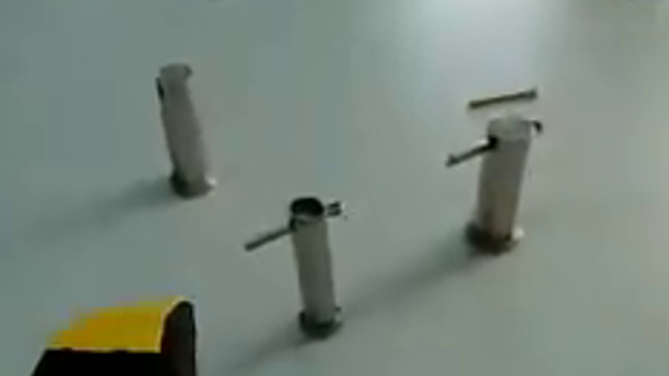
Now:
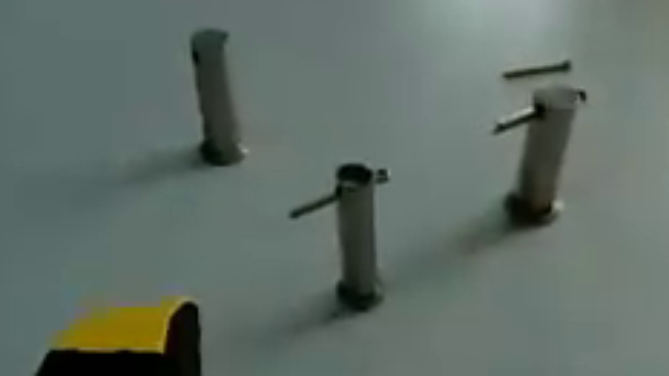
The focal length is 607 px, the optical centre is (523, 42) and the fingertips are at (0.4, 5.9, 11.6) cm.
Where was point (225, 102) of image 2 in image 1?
[192, 136]
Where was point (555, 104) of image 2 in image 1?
[509, 136]
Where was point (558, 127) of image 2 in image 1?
[513, 158]
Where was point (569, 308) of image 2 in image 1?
[533, 334]
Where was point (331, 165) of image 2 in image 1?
[286, 198]
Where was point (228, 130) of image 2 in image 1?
[195, 163]
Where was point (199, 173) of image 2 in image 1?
[167, 205]
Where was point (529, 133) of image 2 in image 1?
[484, 164]
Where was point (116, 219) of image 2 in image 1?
[87, 249]
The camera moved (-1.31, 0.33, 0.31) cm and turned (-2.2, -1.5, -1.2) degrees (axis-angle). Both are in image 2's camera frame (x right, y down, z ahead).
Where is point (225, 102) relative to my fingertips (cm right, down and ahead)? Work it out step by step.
Match in image 1: (192, 136)
Lens distortion: too large to triangulate
Depth ≈ 26.1 cm
Right of the camera ≈ -14.1 cm
Down from the camera ≈ 2.8 cm
Offset = (right, down, depth) − fingertips = (-14.1, 2.8, 26.1) − (0.4, 5.9, 11.6) = (-14.5, -3.1, 14.5) cm
Is that point where the fingertips would close? no
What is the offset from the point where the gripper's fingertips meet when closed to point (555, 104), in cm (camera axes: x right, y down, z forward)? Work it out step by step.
Match in image 1: (509, 136)
Lens distortion: small
Without the rotation = (509, 136) rotated by (2.2, 1.5, 1.2) degrees = (523, 112)
Disparity in x = 523 − 555 = -32 px
Pixels from centre = 523 − 523 = 0 px
Depth = (focal length × move right − pixels from centre × move ahead) ÷ disparity = (607 × (-1.31) − 0 × 0.31) ÷ (-32) = (-795.17 − 0) ÷ (-32) = -795.17 ÷ (-32) = 24.8 cm
Right of the camera = (x − centre x) × depth ÷ focal length = (555 − 523) × 24.8 ÷ 607 = 1.3 cm
Down from the camera = (y − centre y) × depth ÷ focal length = (104 − 42) × 24.8 ÷ 607 = 2.5 cm
Offset = (right, down, depth) − fingertips = (1.3, 2.5, 24.8) − (0.4, 5.9, 11.6) = (0.9, -3.4, 13.2) cm
Is that point where the fingertips would close? no
